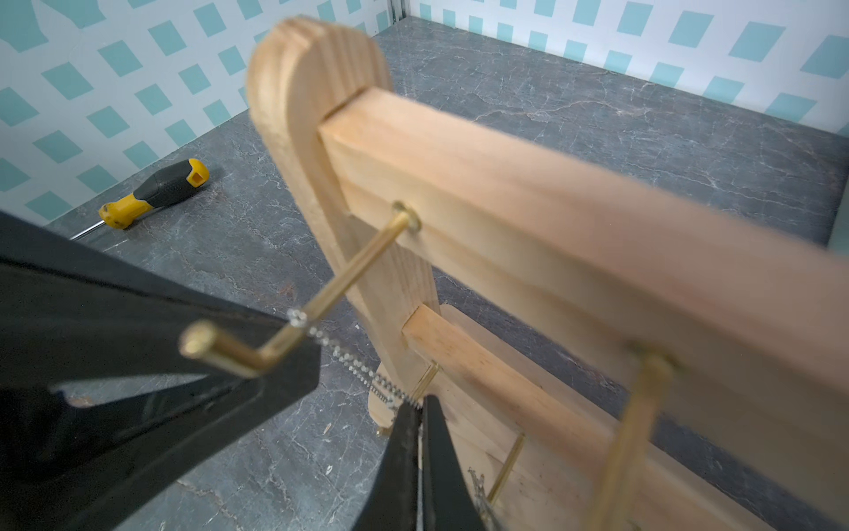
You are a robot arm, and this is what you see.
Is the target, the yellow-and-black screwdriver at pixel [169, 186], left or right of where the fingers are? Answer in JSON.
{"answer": "left"}
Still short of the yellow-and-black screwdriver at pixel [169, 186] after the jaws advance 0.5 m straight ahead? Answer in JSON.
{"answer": false}
